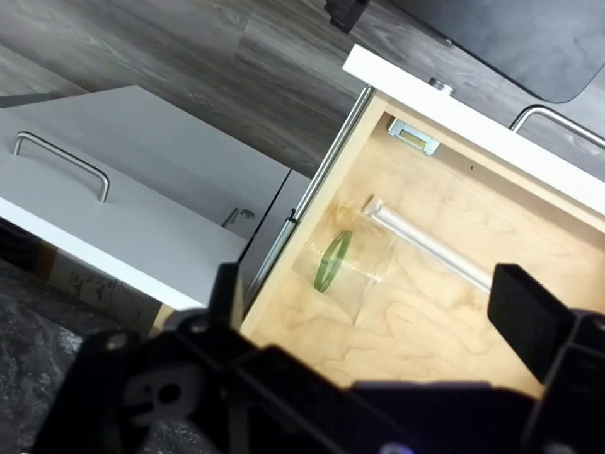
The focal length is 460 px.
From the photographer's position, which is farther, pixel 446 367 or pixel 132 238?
pixel 446 367

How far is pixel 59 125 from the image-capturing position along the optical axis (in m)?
0.700

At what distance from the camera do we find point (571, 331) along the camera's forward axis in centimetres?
11.9

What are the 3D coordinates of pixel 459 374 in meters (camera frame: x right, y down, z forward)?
(0.179, 0.169, 0.539)

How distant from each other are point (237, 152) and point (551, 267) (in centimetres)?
71.4

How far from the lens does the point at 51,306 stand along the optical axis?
39.7 cm

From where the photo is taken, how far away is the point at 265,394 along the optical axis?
0.276 ft

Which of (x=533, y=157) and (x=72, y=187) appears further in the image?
(x=72, y=187)

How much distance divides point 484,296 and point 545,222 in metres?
0.098

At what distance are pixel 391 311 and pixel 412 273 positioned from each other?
2.06 inches

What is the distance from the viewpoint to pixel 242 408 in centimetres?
9.4

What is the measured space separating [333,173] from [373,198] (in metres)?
0.099

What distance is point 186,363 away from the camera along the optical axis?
0.108 metres

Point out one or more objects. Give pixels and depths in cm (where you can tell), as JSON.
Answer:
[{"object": "clear-wrapped stick", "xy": [432, 246]}, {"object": "drawer", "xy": [538, 239], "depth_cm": 46.8}, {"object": "clear plastic cup", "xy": [349, 270]}]

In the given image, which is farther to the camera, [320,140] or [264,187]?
[320,140]

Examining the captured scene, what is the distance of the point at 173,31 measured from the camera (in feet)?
3.766

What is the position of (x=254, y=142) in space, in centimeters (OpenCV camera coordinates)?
(-12.7, -22.4, 122.3)

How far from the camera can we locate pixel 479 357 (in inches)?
20.80
